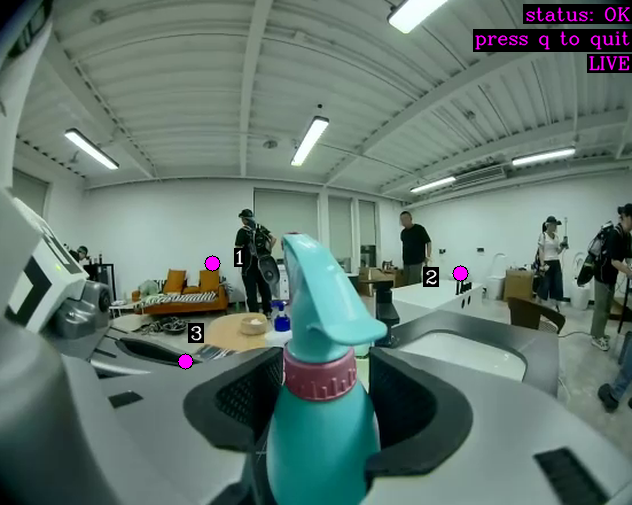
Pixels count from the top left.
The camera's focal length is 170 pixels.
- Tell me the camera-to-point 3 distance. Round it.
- Depth: 11 centimetres.
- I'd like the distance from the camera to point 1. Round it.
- Looks like 319 centimetres.
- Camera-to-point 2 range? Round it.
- It's about 146 centimetres away.
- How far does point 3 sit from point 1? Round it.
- They're about 364 centimetres apart.
